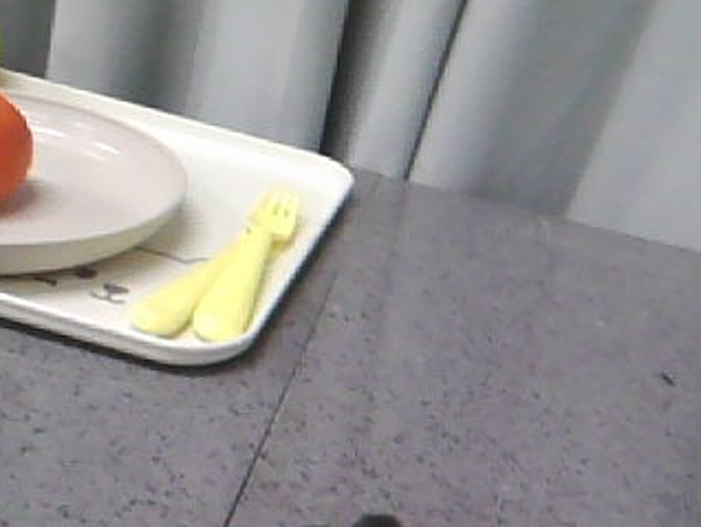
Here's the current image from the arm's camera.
[INFO] real distance pixel [256, 442] to pixel [444, 395]: 94 millimeters.
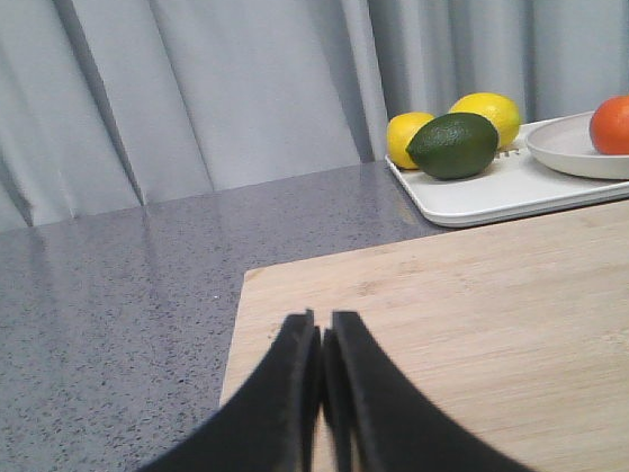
[INFO] real distance pixel [95, 43] to pixel [486, 435]: 568 millimeters.
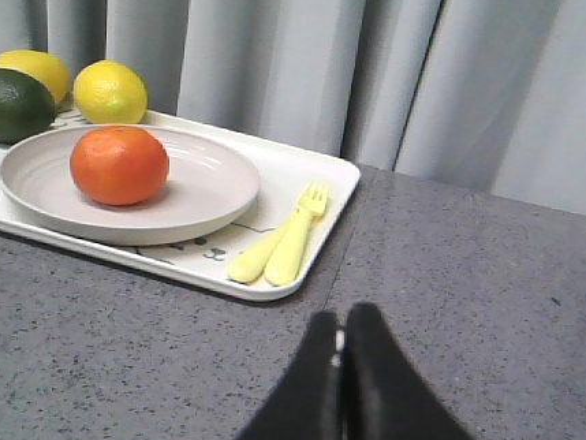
[INFO] real distance pixel [297, 287] to pixel [243, 178]: 175 millimeters.
